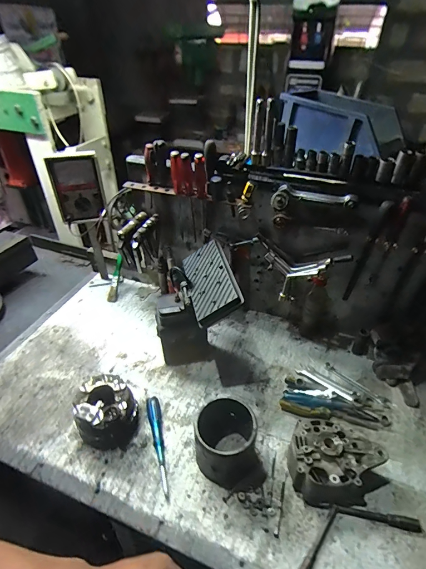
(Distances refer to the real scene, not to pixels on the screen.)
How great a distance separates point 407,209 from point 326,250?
0.185 m

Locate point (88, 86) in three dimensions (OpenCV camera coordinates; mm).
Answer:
(-457, -726, 1218)

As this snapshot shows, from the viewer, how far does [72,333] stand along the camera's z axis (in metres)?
0.904

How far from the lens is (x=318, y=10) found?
7.340 feet

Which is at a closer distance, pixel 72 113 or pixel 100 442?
pixel 100 442

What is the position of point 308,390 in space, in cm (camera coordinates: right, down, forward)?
(21.3, 23.4, 73.9)

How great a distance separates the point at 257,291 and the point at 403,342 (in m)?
0.377

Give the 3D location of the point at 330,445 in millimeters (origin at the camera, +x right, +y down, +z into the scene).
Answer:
(210, 287, 594)

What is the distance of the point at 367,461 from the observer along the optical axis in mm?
578

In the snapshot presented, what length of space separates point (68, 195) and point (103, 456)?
634 millimetres

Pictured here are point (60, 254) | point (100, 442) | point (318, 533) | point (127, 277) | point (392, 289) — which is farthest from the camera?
point (60, 254)

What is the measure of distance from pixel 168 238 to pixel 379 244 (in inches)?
20.69

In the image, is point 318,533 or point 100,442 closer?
point 318,533

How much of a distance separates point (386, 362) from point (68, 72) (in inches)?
52.70

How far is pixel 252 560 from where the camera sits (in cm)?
52.4

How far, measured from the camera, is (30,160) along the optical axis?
126.9 cm

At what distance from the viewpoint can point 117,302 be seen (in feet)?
3.339

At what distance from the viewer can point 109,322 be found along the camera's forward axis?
3.121 ft

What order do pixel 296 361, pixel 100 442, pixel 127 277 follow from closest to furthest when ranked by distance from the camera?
pixel 100 442, pixel 296 361, pixel 127 277

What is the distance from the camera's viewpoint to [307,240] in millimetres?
761

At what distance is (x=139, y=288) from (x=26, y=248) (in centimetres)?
38.7

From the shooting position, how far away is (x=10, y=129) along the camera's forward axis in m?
1.152

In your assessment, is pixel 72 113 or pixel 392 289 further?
pixel 72 113
